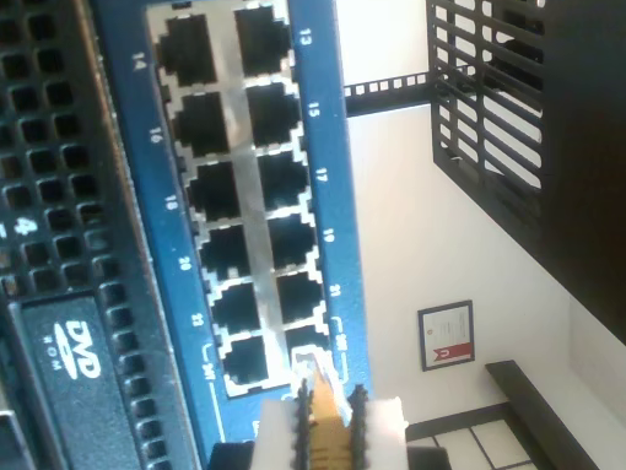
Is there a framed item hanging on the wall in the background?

Yes, a dark frame hangs on the white wall.

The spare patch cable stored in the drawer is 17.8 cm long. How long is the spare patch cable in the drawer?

The spare patch cable is 17.8 cm long.

Can you estimate how far the port block seen at (x=244, y=195) is from the spot at (x=384, y=55)? Round it. Reply in plain English.

Looks like 107 inches.

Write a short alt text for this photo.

A robot gripper holds a plug at a blue panel of network ports, with a white wall in the background.

How far does the spot at (x=387, y=84) lie from the point of view of this shot? Round it. Reply in plain English.

37 inches.

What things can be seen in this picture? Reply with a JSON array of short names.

["blue network panel", "network ports", "clear plug", "gripper fingers", "black perforated panel", "DVD drive", "framed certificate", "white wall", "black slotted metal frame"]

what depth is the port block seen at (x=244, y=195) at
Round it. Reply in plain English.

It's 6 inches away.

Find the real distance, not the image one, between the spot at (x=382, y=63) and the spot at (x=276, y=312). Round it. Reply in plain English.

That's roughly 107 inches.

